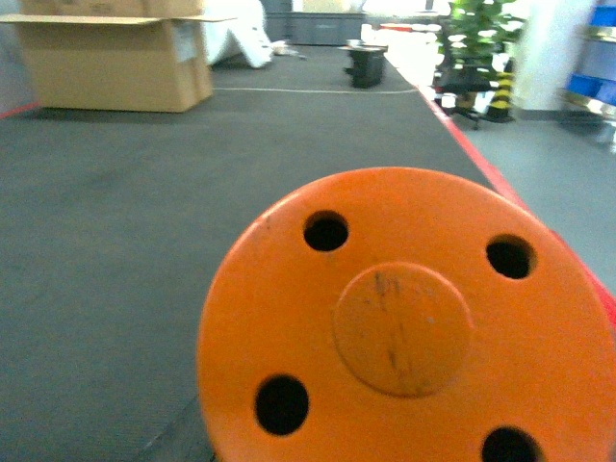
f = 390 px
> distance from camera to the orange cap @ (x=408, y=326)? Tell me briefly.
6.9 centimeters, roughly.
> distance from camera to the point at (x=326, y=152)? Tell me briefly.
Maybe 88.4 centimeters.
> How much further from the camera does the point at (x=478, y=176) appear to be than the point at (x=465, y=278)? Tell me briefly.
About 69.4 centimeters further away.
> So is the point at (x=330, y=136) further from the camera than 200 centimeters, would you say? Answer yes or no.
no
